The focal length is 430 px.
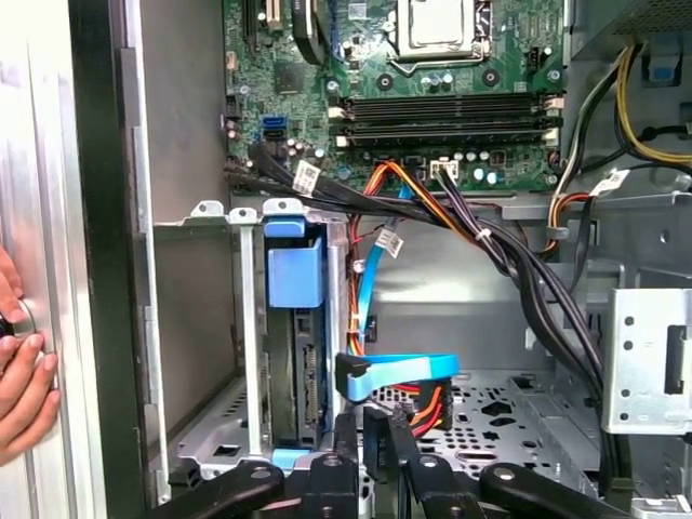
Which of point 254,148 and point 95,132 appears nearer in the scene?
point 95,132

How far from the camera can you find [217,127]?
0.308 meters

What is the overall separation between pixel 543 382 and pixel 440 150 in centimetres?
19.4

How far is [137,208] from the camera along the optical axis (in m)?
0.180

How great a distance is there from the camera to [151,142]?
8.71 inches

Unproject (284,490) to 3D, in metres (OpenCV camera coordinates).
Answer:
(-0.015, 0.056, 0.105)

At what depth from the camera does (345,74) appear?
31.1cm

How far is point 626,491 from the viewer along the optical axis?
17.1 cm

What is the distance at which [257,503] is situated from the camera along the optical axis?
0.323 feet

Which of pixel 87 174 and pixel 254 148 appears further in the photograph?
pixel 254 148

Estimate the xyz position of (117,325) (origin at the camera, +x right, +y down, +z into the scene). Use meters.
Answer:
(-0.097, 0.026, 0.179)

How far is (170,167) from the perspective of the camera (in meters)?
0.241

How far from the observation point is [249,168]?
0.315m

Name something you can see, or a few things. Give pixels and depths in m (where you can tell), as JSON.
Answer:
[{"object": "disk", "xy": [306, 374], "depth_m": 0.198}, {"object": "blue flat cable", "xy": [396, 374]}, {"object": "red-orange plug", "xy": [428, 409], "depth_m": 0.189}]

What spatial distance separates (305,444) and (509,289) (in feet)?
0.684

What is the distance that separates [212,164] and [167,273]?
0.094 m

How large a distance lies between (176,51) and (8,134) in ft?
0.720

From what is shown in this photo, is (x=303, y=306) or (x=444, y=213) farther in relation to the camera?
(x=444, y=213)
